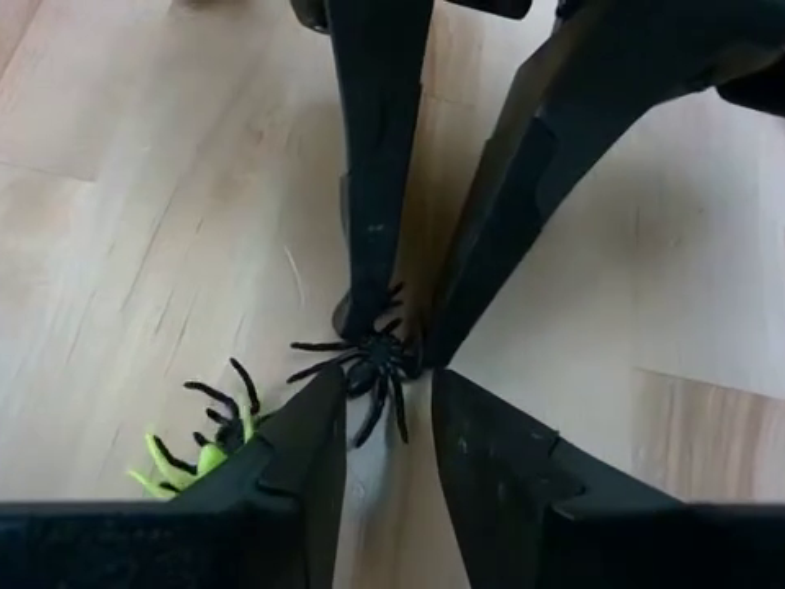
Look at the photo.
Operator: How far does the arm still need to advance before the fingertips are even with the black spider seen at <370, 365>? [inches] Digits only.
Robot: 0.2
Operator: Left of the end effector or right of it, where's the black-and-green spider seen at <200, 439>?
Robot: left
